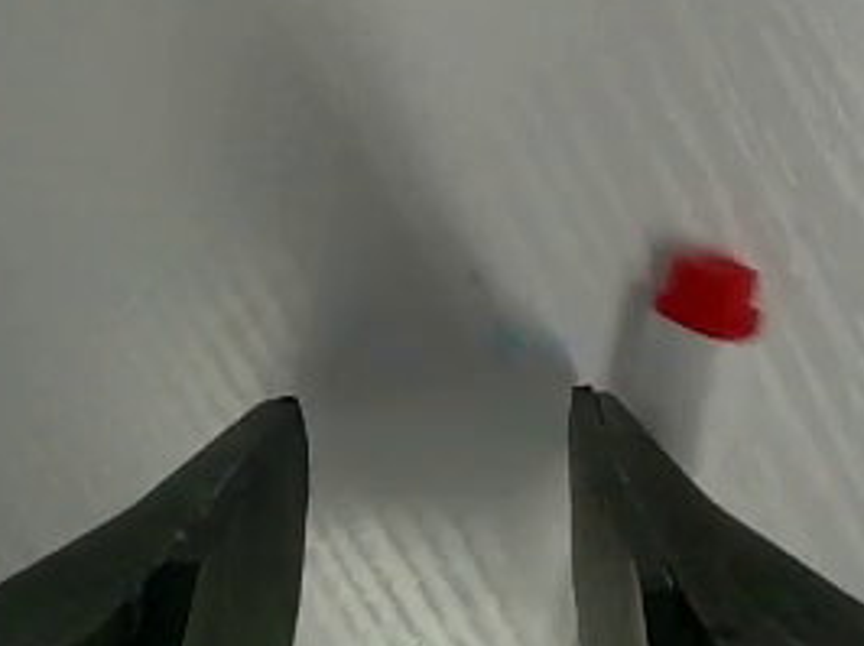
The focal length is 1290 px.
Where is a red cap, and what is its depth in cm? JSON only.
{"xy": [709, 290], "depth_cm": 14.8}
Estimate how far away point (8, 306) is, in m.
0.155
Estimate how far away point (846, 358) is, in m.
0.151
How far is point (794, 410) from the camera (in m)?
0.153
